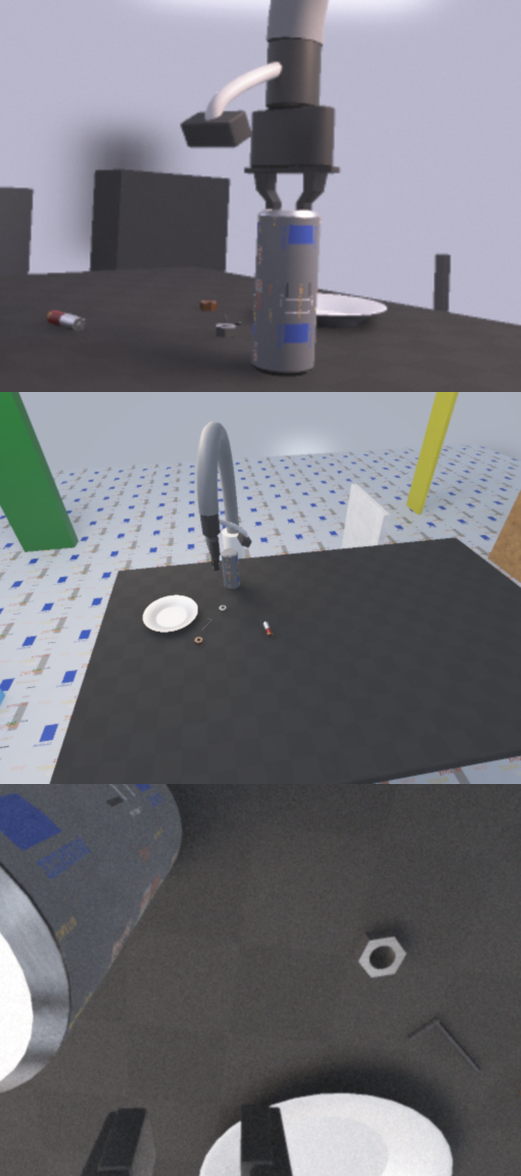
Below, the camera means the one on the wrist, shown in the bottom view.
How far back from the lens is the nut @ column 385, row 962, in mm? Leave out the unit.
206
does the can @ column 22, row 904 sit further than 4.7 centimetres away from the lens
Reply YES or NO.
YES
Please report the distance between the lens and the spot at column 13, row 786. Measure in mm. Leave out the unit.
75
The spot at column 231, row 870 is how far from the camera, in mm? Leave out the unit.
188
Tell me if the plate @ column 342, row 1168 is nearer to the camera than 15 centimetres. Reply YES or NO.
NO
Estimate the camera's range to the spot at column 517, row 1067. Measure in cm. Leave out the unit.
24.6
